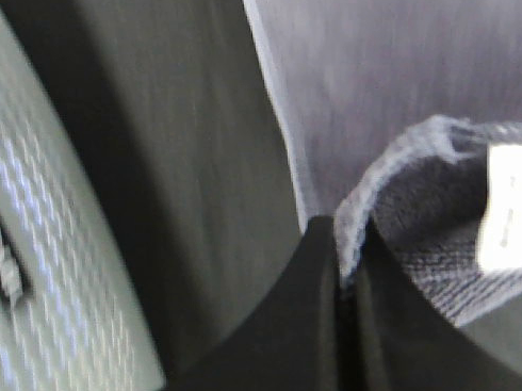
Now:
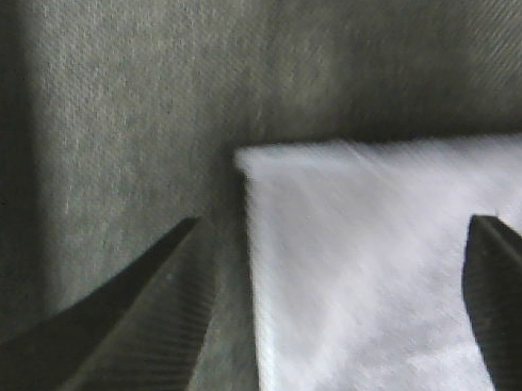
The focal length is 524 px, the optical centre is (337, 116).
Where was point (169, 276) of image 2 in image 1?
on the gripper
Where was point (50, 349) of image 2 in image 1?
on the gripper
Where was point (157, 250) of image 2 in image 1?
on the gripper
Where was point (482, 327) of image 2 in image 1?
on the gripper
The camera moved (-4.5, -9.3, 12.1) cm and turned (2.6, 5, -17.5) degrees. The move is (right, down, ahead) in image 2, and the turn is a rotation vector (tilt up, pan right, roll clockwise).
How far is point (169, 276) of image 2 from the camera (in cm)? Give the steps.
In image 1: it moves with the camera, so can't triangulate
Depth ≈ 9.1 cm
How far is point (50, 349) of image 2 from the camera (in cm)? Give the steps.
In image 1: it moves with the camera, so can't triangulate
Depth ≈ 6.8 cm
